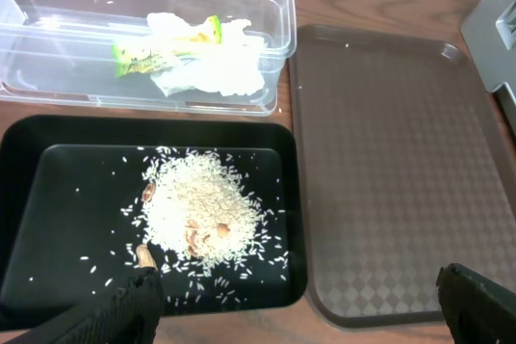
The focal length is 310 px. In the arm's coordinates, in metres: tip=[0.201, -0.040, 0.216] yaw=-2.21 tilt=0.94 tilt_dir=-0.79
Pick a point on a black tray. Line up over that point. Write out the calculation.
Black tray: at (58, 194)
Where the gripper would land: (246, 313)
Offset right in the image ≈ -0.192 m
Offset up in the image ≈ 0.102 m
Image right, in the arm's axes = (cos(yaw), sin(yaw)) = (cos(-2.21), sin(-2.21)) = (-0.597, -0.803)
Image up, in the arm's axes = (-sin(yaw), cos(yaw)) = (0.803, -0.597)
Move = offset right · image right + offset up · image up = -0.192 · (-0.597, -0.803) + 0.102 · (0.803, -0.597) = (0.197, 0.093) m
Goal = tip + move = (0.201, -0.040) + (0.197, 0.093) = (0.398, 0.053) m
Length of the move = √(0.197² + 0.093²) = 0.218 m
Lined up before the move (within 0.02 m)? 0.218 ≥ 0.02, so no
